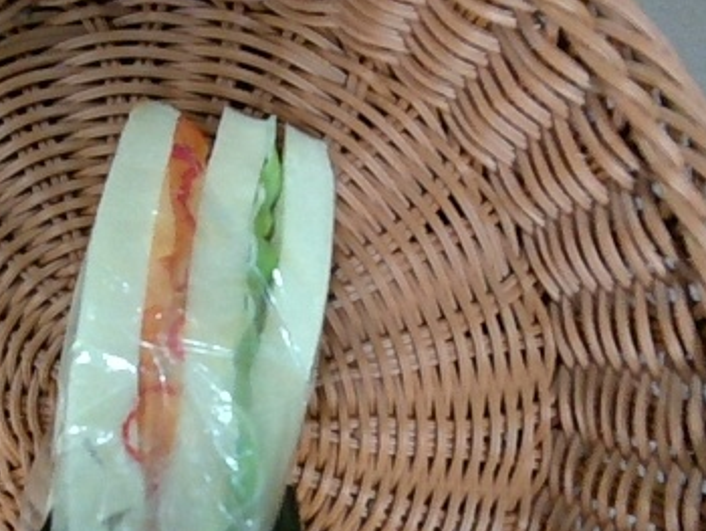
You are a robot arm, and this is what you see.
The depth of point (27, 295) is 20.8 cm.
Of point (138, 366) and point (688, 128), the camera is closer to point (138, 366).
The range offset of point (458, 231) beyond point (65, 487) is 7.7 cm.
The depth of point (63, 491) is 12.8 cm.
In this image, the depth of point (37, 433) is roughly 21.3 cm.
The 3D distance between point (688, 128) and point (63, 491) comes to 13.7 cm.
